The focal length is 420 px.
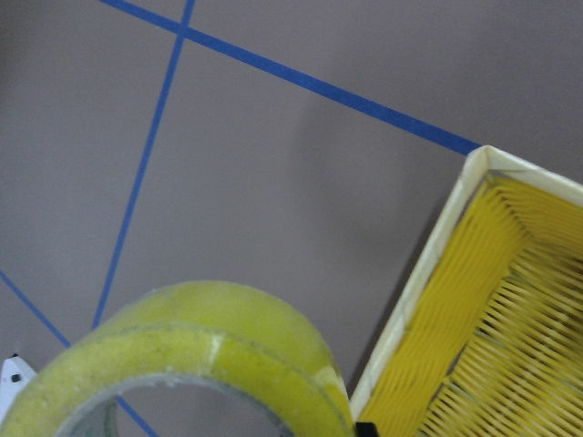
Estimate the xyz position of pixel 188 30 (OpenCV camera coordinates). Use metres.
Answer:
(-0.095, -0.171, 0.384)

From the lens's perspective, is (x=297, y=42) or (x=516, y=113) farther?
(x=297, y=42)

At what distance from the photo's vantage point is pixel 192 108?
387 mm

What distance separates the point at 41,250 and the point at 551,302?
54.2 centimetres

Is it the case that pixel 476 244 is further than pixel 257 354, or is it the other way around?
pixel 476 244

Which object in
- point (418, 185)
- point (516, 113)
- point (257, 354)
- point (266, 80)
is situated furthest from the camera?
point (266, 80)

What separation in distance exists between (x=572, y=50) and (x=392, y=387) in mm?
225

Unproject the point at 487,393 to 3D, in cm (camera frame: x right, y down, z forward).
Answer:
(12.6, 11.4, 26.9)

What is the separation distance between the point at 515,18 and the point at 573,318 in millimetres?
183

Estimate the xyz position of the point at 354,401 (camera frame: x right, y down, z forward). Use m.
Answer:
(0.038, 0.111, 0.253)

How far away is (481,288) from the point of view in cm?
25.5

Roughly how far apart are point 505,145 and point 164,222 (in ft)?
0.997

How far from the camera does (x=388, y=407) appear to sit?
0.264m

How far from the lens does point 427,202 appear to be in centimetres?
28.7

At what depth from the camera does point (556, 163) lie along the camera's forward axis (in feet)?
0.816

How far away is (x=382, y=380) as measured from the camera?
248 millimetres

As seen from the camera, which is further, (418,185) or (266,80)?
(266,80)

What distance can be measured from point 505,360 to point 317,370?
7.97 inches

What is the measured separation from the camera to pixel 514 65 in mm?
257

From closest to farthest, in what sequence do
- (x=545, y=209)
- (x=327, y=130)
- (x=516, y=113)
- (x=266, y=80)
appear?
(x=545, y=209)
(x=516, y=113)
(x=327, y=130)
(x=266, y=80)

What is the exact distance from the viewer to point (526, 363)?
0.840 ft

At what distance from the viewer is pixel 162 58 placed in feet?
1.317

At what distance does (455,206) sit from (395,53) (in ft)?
0.430
